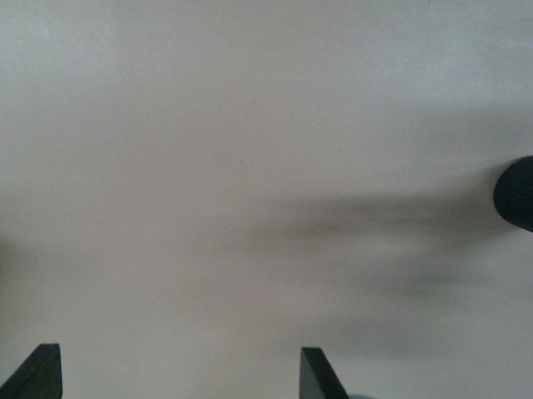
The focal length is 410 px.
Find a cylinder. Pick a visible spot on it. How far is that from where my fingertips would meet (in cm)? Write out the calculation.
Where the fingertips would meet: pixel (184, 355), depth ~ 16.4 cm
Cylinder: pixel (523, 195), depth ~ 49.5 cm
Ahead = object depth - fingertip depth = 49.5 - 16.4 = 33.1 cm
Right of the fingertips ~ 39.5 cm
Down from the fingertips ~ -7.4 cm
Straight-line distance = sqrt(ahead**2 + right**2 + down**2) = sqrt(33.1**2 + 39.5**2 + (-7.4)**2) = 52.1 cm
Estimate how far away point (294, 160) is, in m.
0.544
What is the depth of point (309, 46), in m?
0.508
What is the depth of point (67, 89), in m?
0.529
